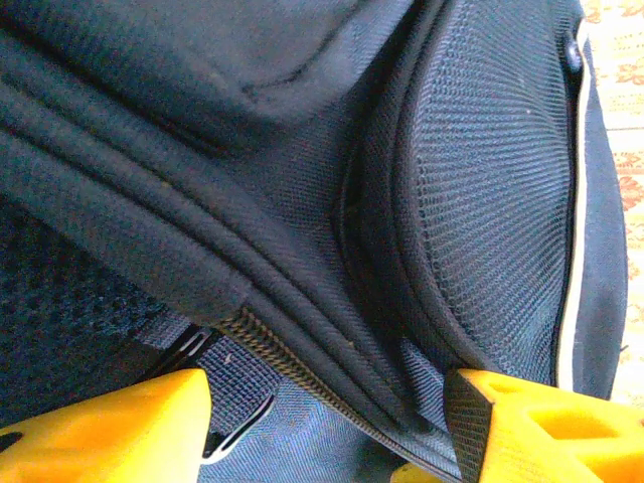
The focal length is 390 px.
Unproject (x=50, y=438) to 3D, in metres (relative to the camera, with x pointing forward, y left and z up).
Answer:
(0.062, 0.044, -0.031)

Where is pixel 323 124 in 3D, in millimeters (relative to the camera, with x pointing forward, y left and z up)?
(89, 0, 27)

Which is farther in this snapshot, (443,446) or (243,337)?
(443,446)

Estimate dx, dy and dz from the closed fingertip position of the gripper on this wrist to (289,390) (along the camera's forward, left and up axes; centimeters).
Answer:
(0.8, 1.1, -0.4)

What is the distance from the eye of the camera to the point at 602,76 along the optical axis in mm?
621

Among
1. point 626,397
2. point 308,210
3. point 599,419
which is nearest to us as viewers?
point 599,419

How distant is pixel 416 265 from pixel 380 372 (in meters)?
0.026

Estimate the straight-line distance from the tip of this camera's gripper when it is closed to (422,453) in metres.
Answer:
0.031

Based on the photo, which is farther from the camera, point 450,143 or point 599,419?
point 450,143

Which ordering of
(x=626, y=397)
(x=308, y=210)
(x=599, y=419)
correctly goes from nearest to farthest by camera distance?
(x=599, y=419), (x=308, y=210), (x=626, y=397)

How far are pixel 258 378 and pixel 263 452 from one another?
0.027m

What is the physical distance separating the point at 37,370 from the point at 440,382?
0.295ft

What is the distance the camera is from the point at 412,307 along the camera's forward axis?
9.4cm

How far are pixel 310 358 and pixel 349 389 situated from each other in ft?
0.043

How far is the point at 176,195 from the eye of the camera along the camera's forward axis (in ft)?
0.208

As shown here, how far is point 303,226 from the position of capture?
0.286 ft

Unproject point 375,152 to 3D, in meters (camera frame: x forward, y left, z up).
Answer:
(0.093, -0.012, 0.021)

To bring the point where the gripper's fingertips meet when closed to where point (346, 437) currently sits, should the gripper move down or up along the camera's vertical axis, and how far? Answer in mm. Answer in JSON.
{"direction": "down", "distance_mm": 29}

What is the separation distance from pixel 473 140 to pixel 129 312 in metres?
0.100

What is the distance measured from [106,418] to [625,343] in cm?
77.7

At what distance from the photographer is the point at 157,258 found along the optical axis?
62 mm

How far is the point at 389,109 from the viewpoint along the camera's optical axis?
0.093m

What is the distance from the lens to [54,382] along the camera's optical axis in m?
0.073

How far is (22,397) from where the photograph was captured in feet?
0.229

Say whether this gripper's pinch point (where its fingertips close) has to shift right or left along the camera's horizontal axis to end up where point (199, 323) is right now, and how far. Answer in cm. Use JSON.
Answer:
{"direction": "left", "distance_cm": 2.4}

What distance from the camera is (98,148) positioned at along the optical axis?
2.27 inches
